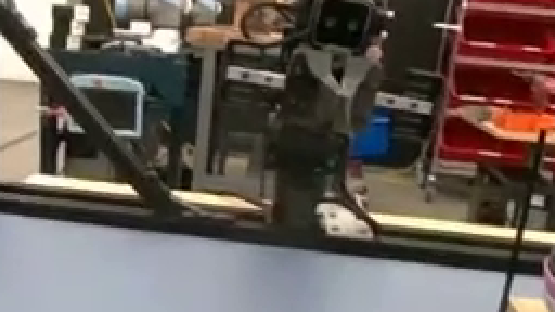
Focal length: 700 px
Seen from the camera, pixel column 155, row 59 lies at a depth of 106 inches.
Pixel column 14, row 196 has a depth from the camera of 30 inches.
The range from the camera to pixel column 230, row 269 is 26 inches.
